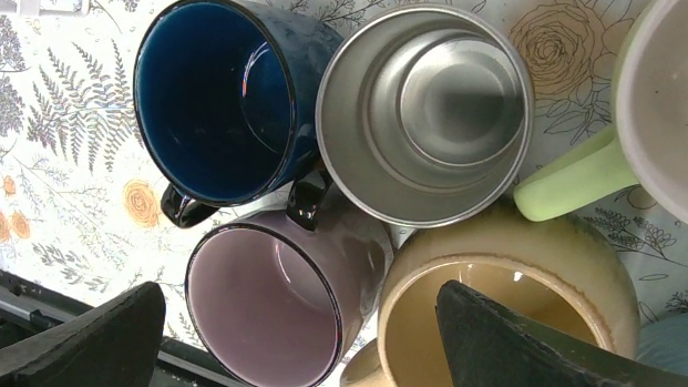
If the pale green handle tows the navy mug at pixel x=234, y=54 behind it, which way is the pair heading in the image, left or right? right
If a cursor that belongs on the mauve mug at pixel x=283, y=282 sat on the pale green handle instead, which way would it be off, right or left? right
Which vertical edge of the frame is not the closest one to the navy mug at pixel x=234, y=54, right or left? right
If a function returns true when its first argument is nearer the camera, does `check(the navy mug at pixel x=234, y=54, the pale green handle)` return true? no
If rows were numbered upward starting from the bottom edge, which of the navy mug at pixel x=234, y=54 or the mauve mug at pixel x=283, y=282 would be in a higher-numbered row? the navy mug
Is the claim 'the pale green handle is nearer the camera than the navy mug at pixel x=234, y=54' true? yes
